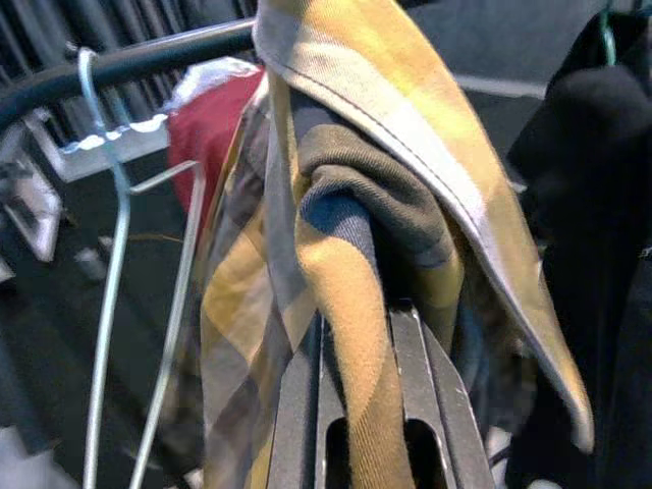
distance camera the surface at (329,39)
Estimated at 9.8 cm.
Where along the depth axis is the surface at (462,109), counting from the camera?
That's 10.8 cm.
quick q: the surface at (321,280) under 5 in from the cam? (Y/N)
Y
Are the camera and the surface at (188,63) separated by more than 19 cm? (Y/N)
Y
